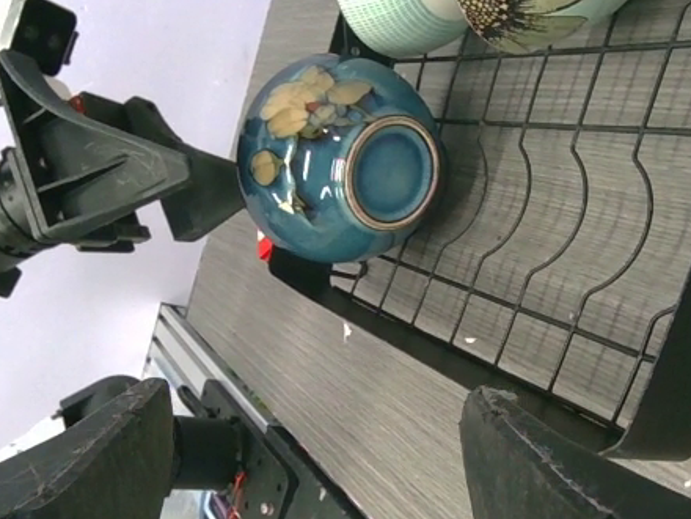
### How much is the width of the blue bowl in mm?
About 111 mm.

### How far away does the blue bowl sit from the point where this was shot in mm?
About 342 mm.

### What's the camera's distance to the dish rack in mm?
About 336 mm.

